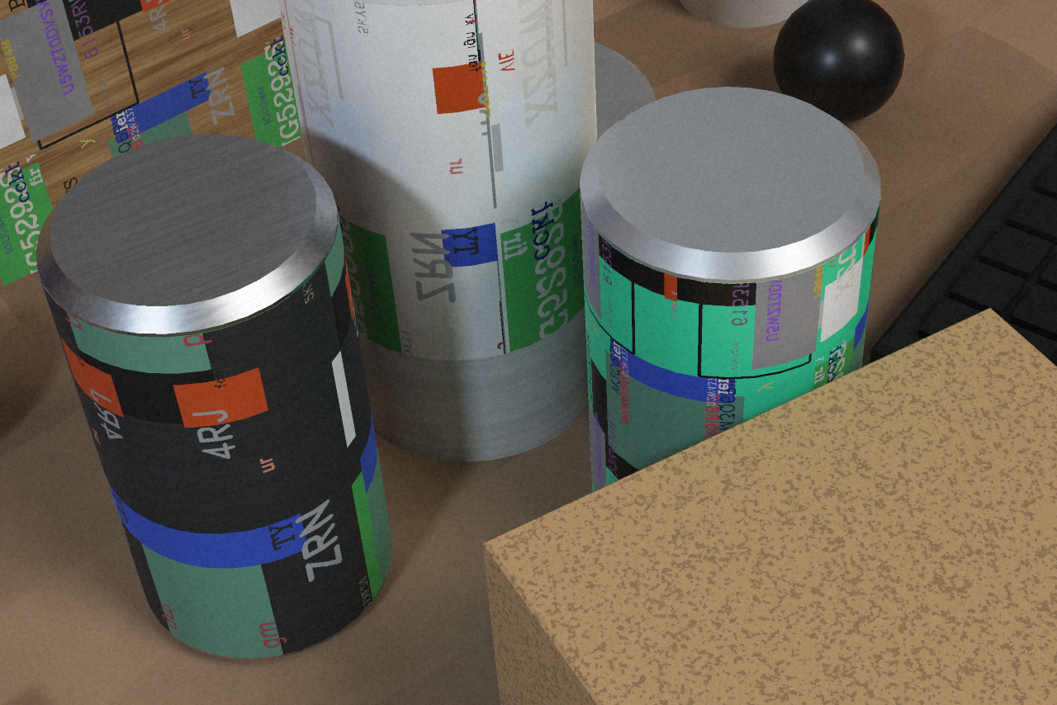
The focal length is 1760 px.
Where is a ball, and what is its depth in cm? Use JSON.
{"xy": [840, 57], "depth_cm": 56.1}
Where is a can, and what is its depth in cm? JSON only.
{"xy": [719, 267], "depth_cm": 36.6}
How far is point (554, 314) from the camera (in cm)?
46.5
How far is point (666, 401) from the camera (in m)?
0.396
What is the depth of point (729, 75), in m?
0.615
